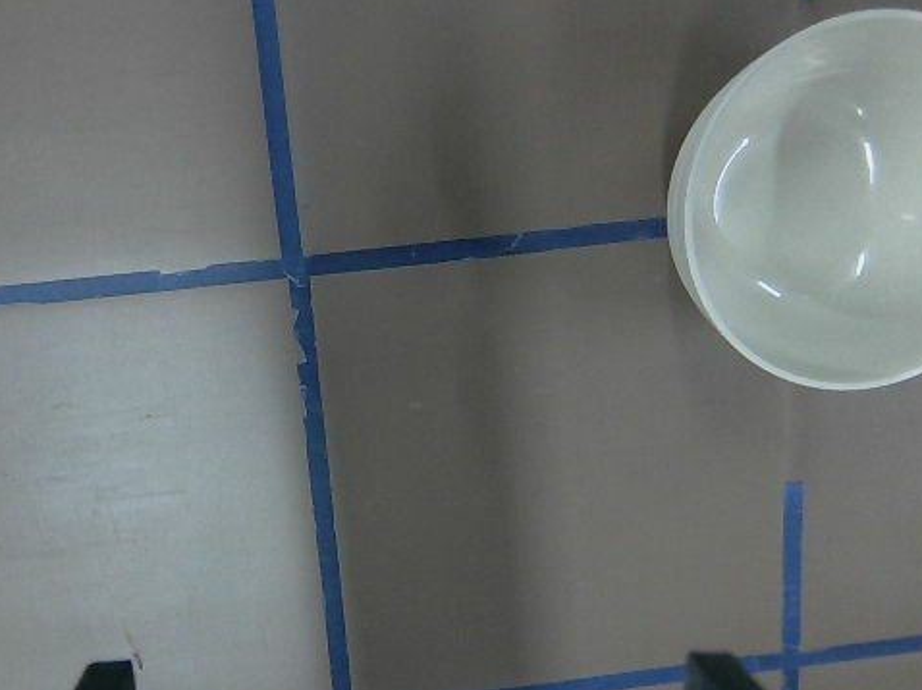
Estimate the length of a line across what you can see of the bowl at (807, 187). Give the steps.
Physical span ≈ 14.2 cm
Edge pixels: (807, 29), (807, 384)
Span in the image = 384 - 29 = 355 px
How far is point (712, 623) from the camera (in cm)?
47.2
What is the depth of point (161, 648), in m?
0.459
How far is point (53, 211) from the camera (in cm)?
40.8
